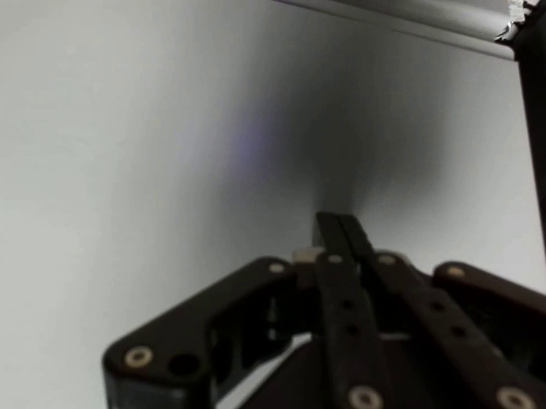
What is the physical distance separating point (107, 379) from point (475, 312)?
0.094 meters

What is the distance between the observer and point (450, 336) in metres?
0.089

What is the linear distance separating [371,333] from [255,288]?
3.3 cm

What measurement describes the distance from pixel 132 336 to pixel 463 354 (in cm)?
6.8

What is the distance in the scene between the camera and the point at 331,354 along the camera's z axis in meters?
0.080

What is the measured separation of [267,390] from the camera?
0.081 m

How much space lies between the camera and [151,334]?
0.298ft

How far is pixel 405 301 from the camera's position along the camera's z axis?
104 millimetres

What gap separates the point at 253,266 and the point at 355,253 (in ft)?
0.124

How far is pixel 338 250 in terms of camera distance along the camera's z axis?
13.6 cm

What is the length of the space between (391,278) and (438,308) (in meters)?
0.022

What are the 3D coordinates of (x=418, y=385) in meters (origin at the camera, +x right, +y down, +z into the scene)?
(0.028, 0.036, 0.083)

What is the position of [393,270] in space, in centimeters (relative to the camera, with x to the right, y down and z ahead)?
(3.5, 1.9, 12.4)

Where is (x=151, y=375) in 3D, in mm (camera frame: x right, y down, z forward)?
(-24, 33, 80)

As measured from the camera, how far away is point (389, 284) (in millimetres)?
118

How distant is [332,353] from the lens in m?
0.079

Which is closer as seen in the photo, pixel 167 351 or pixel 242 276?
pixel 167 351

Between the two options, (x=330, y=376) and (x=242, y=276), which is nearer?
(x=330, y=376)

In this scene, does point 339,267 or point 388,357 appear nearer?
point 388,357

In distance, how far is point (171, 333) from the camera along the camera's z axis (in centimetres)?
9.1
